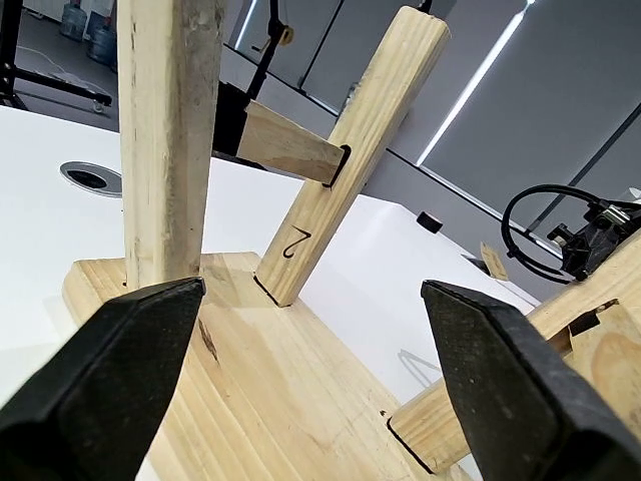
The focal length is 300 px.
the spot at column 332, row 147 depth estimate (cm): 18.9
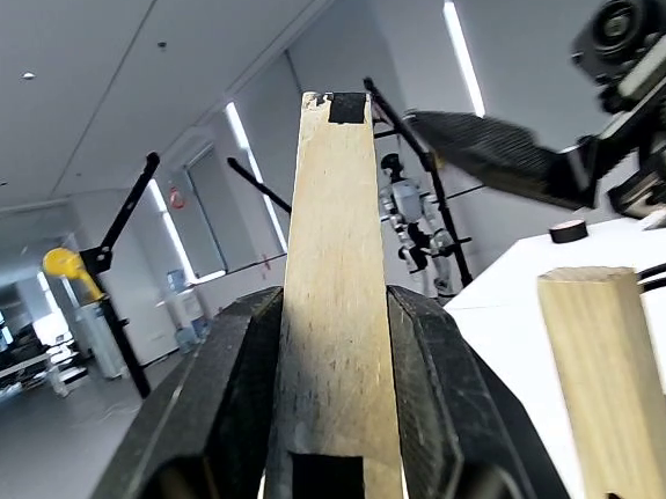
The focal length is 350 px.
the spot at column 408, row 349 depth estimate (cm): 7.1
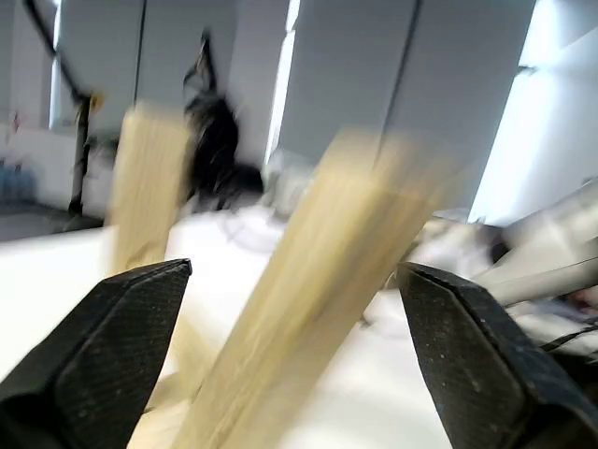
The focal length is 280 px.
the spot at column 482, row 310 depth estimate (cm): 6.2
